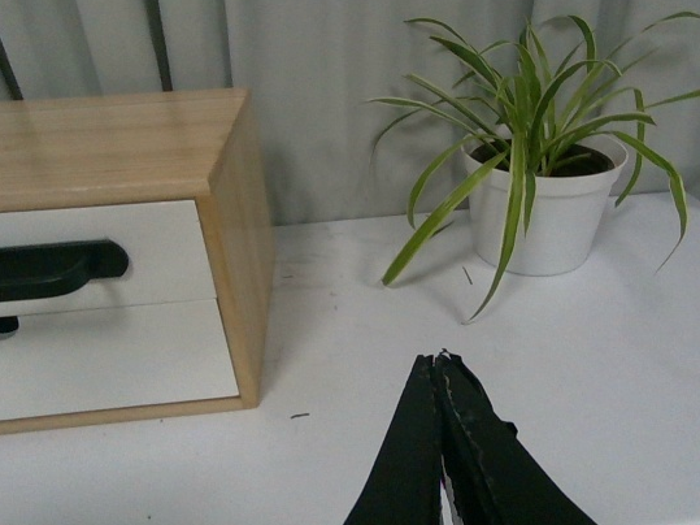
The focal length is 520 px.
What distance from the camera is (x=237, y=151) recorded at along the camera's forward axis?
0.448 metres

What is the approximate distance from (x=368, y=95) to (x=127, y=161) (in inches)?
13.44

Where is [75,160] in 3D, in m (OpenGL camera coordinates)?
(-0.201, 0.075, -0.383)

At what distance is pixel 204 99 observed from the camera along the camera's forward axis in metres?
0.532

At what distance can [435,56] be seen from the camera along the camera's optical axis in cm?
60.8

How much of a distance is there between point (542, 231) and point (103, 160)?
42.7 cm

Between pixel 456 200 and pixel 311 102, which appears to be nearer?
pixel 456 200

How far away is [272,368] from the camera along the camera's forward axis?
1.633 ft

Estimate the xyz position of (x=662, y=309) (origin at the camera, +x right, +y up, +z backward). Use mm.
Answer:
(331, -50, -533)

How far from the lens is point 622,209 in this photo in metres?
0.723

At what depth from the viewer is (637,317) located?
525mm

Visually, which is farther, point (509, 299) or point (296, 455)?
point (509, 299)

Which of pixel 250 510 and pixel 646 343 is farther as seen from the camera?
pixel 646 343

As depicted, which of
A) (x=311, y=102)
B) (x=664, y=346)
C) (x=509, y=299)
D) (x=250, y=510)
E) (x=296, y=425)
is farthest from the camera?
(x=311, y=102)

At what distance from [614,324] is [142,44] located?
23.07 inches

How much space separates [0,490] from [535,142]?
58.2cm

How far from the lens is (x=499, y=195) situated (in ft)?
1.831

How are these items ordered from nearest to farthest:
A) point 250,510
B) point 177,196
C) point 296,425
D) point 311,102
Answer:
point 177,196 < point 250,510 < point 296,425 < point 311,102

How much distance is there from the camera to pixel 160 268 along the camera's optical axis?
36.9 cm

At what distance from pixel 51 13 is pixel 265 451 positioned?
0.505 metres

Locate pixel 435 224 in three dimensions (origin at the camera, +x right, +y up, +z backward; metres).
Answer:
(0.089, 0.040, -0.531)

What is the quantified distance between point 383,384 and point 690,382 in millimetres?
272

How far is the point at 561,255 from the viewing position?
0.574 metres
